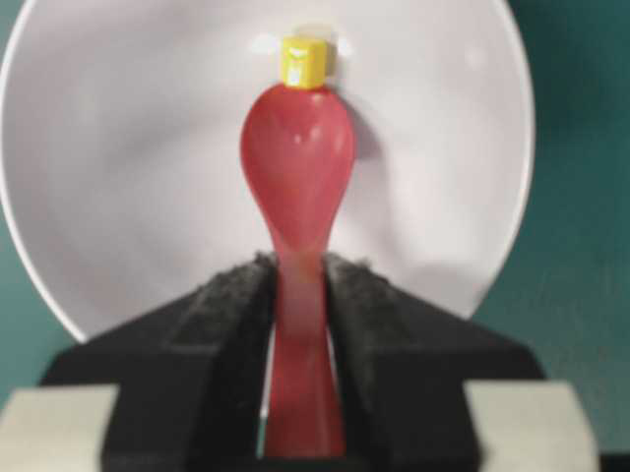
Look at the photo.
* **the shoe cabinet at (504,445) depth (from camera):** Not in frame
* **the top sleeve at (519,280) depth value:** Not visible
